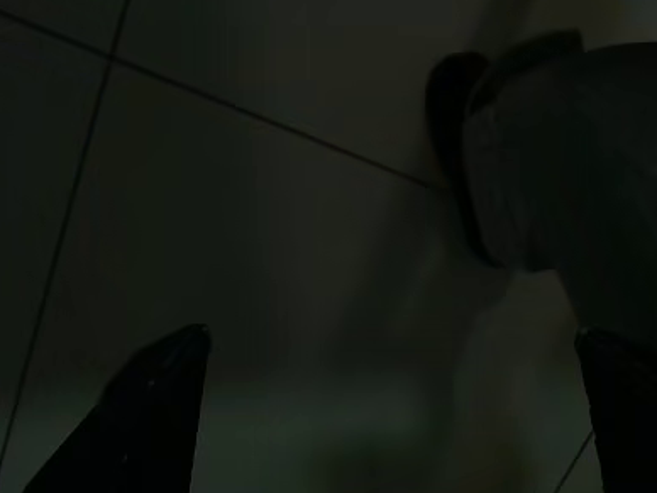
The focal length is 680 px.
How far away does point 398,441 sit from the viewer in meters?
0.639

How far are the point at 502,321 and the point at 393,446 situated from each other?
159mm

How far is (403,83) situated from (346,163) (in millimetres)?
81

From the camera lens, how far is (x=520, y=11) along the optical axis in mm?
551

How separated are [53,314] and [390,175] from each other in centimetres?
32.4

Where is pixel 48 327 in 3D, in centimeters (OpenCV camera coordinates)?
(-25.2, 7.3, 61.3)

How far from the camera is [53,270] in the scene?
1.961ft

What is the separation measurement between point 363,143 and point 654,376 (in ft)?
1.633

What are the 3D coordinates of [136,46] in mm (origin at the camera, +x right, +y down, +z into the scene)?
(-154, -161, 554)

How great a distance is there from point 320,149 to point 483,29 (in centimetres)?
16.4

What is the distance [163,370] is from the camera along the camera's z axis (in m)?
0.091

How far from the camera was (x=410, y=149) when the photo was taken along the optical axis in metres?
0.575

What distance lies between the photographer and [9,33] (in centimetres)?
54.9

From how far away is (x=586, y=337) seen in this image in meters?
0.101

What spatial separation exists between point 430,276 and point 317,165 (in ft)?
0.455

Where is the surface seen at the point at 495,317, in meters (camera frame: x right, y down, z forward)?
(0.150, 0.064, 0.606)

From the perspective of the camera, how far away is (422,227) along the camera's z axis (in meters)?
0.586

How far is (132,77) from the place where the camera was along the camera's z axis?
558 mm
